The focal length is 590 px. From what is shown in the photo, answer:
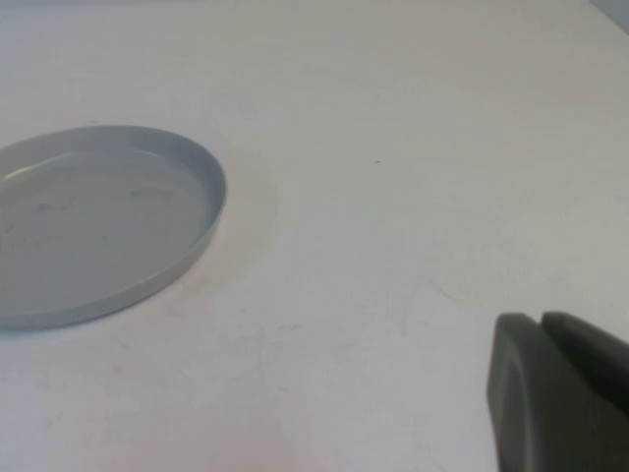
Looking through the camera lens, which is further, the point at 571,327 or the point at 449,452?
the point at 449,452

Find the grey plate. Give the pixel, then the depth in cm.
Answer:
(211, 210), 43.4 cm

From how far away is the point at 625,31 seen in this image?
2.274 ft

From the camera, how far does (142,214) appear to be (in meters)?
0.439

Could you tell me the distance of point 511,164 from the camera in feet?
1.568

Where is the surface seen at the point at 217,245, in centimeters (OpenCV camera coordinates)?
(-6.6, -0.2, 41.2)

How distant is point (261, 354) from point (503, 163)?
26.4 centimetres

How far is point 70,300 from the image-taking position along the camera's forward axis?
37.5 cm

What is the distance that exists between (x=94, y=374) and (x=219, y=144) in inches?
9.82

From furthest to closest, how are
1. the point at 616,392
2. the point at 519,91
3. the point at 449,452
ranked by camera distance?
the point at 519,91
the point at 449,452
the point at 616,392

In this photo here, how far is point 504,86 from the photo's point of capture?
584 mm

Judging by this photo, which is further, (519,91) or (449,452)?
(519,91)

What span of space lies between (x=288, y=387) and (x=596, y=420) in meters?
0.252

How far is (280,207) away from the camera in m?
0.444

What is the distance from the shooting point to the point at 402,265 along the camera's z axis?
0.391 metres

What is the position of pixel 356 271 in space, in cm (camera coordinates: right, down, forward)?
(2.8, 1.5, 38.8)

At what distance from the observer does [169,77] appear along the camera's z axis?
0.622 meters

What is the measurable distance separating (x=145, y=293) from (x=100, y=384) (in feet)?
0.213
